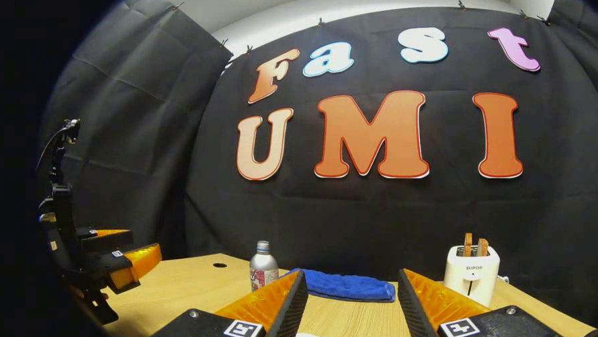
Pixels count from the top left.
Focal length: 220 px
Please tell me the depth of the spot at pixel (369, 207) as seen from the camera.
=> 61.8cm
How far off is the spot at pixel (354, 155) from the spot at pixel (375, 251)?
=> 35.5cm
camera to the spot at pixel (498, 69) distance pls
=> 40.0cm
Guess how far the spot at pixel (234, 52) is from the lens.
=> 134.4cm
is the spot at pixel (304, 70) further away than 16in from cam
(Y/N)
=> Y
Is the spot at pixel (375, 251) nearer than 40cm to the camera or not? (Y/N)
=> N
